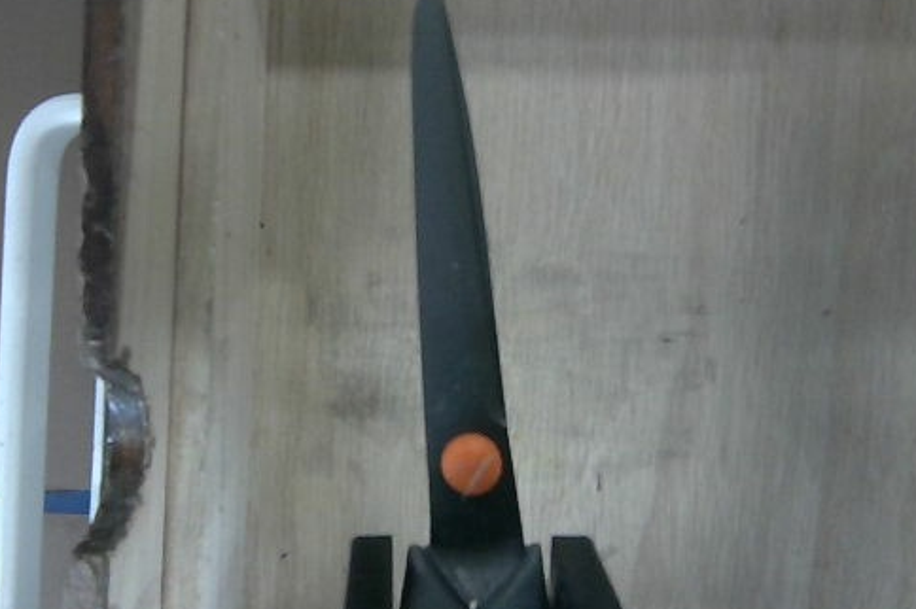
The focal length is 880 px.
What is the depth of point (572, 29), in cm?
24.0
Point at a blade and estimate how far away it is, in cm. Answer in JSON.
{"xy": [462, 379], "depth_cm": 15.1}
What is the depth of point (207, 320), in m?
0.216
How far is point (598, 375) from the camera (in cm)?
24.1
